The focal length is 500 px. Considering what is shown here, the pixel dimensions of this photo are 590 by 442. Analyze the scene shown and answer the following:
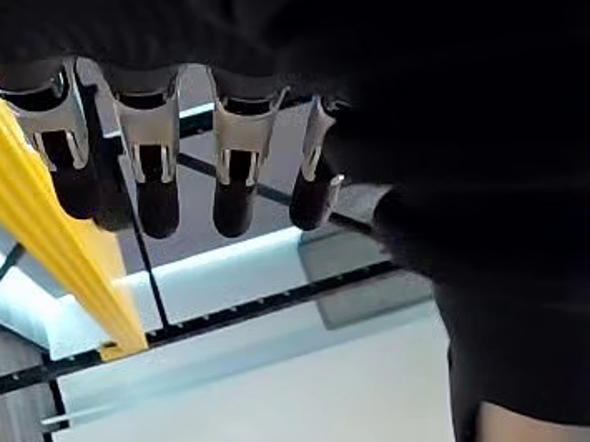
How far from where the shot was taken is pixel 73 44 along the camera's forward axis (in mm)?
87

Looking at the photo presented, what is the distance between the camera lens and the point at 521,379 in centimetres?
6.9

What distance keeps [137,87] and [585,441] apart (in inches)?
4.55

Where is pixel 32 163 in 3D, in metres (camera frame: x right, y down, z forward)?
(-0.196, -0.042, 0.372)

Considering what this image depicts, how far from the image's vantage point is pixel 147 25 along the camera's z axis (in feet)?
0.257

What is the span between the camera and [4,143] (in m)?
0.338

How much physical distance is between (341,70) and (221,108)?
8.3 cm

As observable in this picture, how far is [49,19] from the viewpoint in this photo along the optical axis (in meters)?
0.080

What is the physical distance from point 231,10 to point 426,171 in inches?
1.16

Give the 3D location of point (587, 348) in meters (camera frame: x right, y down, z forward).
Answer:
(0.035, 0.015, 0.061)

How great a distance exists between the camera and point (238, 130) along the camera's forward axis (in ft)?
0.479

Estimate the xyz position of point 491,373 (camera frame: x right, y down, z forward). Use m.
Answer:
(0.028, 0.022, 0.071)

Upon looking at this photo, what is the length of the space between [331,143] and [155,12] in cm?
3.1

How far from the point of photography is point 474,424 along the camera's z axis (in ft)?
0.262

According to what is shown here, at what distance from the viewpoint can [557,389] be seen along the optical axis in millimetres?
67

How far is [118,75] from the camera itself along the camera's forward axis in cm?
12.0

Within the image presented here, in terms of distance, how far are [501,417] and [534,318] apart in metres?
0.022
